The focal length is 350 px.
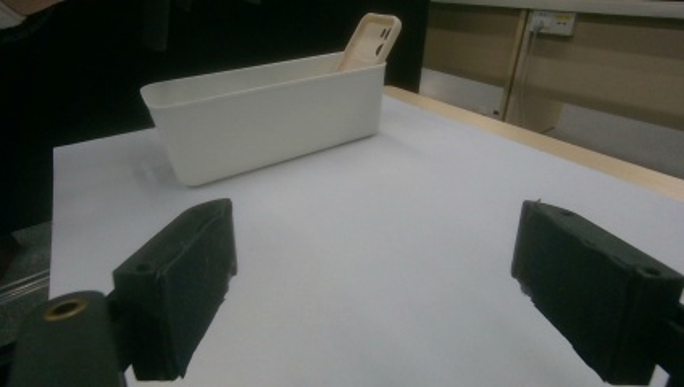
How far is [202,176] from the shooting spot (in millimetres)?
369

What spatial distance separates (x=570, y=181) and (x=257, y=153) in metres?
0.333

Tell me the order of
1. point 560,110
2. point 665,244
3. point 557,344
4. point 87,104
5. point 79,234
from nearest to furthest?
1. point 557,344
2. point 665,244
3. point 79,234
4. point 87,104
5. point 560,110

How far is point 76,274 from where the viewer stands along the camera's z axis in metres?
0.272

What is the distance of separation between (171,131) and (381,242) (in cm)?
22.6

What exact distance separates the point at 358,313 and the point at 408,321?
0.033 metres

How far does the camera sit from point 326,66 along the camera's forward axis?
48.5 cm

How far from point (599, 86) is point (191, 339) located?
1.759 m

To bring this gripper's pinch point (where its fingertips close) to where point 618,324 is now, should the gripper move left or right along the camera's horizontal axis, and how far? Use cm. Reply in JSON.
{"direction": "right", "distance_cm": 4.6}

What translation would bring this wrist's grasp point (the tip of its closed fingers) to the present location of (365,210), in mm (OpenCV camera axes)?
(13, 10, 219)

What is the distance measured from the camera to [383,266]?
268 millimetres

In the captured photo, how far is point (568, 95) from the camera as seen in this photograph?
149.6cm

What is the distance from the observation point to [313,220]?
0.321 metres

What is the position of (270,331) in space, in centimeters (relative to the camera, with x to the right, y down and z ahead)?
(-4.6, 8.9, 22.4)

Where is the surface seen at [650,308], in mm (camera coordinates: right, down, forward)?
(58, 22, 66)

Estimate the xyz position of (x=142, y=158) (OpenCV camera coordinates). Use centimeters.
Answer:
(-24.9, -4.3, 43.7)

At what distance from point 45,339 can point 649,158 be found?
2295mm

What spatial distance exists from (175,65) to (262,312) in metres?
0.756

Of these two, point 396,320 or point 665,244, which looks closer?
point 396,320

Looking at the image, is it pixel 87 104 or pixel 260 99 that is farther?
pixel 87 104

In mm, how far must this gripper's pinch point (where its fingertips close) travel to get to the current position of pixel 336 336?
136

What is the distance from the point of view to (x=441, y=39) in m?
1.854

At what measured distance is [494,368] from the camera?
198 mm

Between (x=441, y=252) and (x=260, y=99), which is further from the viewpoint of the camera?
(x=260, y=99)

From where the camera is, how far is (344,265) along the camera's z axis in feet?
0.892

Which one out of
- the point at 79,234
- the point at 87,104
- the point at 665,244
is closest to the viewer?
the point at 665,244

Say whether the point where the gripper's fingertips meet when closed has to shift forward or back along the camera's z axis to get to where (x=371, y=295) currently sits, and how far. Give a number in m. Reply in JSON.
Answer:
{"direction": "forward", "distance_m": 0.133}
